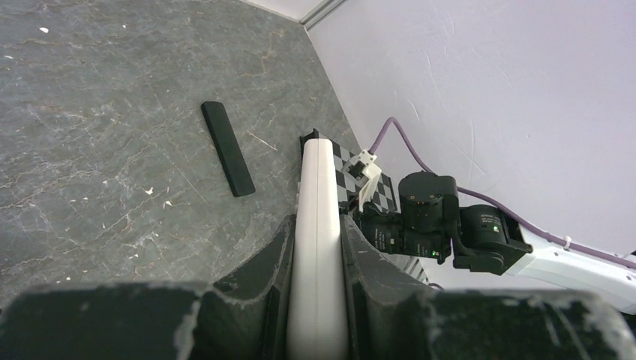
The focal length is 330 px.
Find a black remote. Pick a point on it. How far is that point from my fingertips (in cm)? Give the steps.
Where the fingertips would meet: at (318, 221), depth ≈ 14.9 cm
Black remote: at (219, 127), depth ≈ 48.5 cm
Forward = object depth - fingertip depth = 48.5 - 14.9 = 33.6 cm
Right of the fingertips ≈ -15.3 cm
Down from the fingertips ≈ -9.9 cm
Total distance = sqrt(forward^2 + right^2 + down^2) = sqrt(33.6^2 + (-15.3)^2 + (-9.9)^2) = 38.2 cm
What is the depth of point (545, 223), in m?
0.741
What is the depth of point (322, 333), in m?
0.084
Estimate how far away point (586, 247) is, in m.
0.420
